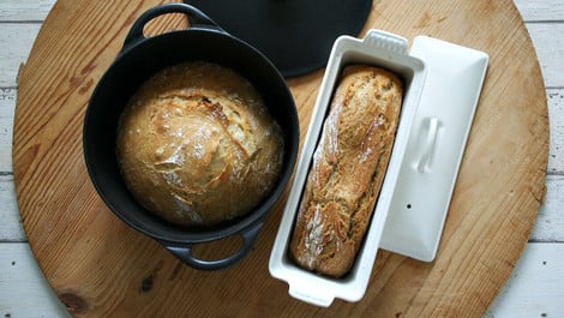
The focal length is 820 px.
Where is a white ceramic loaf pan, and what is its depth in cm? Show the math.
Position in the image: (365, 258)
Edges: (312, 301), (387, 33)
Size in pixels = √((387 - 312)² + (301 - 33)²) = 278 px
Physical size ≈ 33.5 cm
Depth = focal length · physical size / size in pixels = 820 · 33.5 / 278 = 98.8 cm
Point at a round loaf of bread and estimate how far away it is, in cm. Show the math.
Position in the image: (198, 145)
Edges: (132, 96), (267, 195)
Size in pixels = √((267 - 132)² + (195 - 96)²) = 167 px
Physical size ≈ 19.7 cm
Depth = focal length · physical size / size in pixels = 820 · 19.7 / 167 = 96.7 cm
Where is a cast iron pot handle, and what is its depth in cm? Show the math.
Position in the image: (222, 262)
Edges: (180, 259), (256, 239)
Size in pixels = √((256 - 180)² + (259 - 239)²) = 79 px
Physical size ≈ 8.9 cm
Depth = focal length · physical size / size in pixels = 820 · 8.9 / 79 = 92.4 cm
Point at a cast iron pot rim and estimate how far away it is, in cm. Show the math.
Position in the image: (177, 229)
Edges: (157, 35), (217, 239)
Size in pixels = √((217 - 157)² + (239 - 35)²) = 213 px
Physical size ≈ 24.6 cm
Depth = focal length · physical size / size in pixels = 820 · 24.6 / 213 = 94.7 cm
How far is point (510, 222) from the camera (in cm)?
107.1
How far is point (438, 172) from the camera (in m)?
1.067
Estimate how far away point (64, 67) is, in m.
1.084
